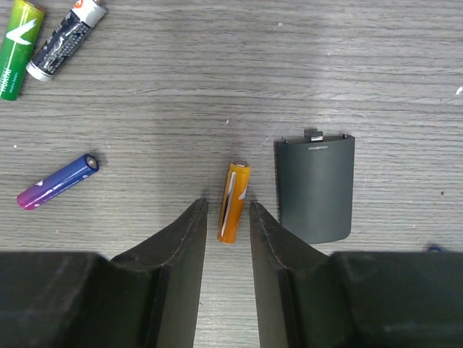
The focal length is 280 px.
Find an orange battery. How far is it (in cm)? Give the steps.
Location: (234, 196)
Edge pixels: (222, 201), (243, 205)
Span in the image = sqrt((243 - 222)^2 + (205 - 201)^2) = 21 px
Physical span ≈ 1.1 cm
Depth = focal length * physical span / span in the image = 280 * 1.1 / 21 = 14.7 cm
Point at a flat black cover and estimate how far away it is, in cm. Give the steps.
Location: (315, 188)
Edge pixels: (275, 186), (352, 186)
Span in the image = 352 - 275 = 77 px
Physical span ≈ 3.9 cm
Depth = focal length * physical span / span in the image = 280 * 3.9 / 77 = 14.2 cm
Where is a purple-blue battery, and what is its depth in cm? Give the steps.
Location: (58, 181)
Edge pixels: (19, 205), (96, 159)
Span in the image = sqrt((96 - 19)^2 + (205 - 159)^2) = 90 px
Physical span ≈ 4.4 cm
Depth = focal length * physical span / span in the image = 280 * 4.4 / 90 = 13.7 cm
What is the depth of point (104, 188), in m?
0.147
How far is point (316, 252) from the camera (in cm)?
8.2
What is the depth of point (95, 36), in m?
0.125
